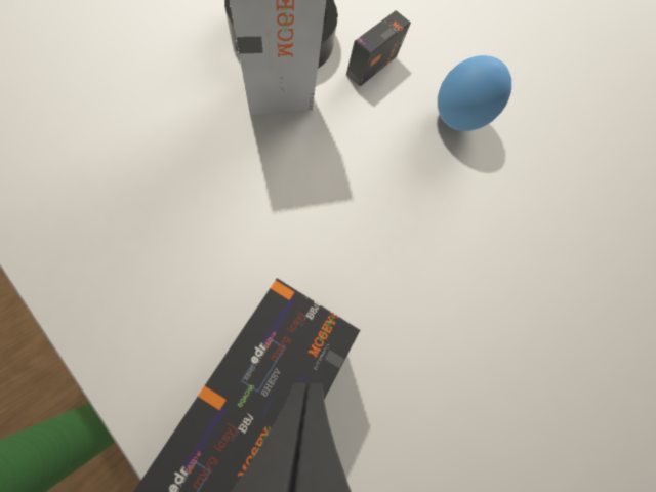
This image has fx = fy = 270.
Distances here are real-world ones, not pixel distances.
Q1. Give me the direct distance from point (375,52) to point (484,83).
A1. 9.1 cm.

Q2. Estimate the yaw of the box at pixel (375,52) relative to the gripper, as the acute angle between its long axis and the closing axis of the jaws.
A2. 49°.

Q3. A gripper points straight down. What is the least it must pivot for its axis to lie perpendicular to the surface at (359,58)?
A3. 90°.

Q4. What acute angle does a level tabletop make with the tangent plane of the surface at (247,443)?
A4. 0°.

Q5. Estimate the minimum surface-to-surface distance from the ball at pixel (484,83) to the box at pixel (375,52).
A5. 5.6 cm.

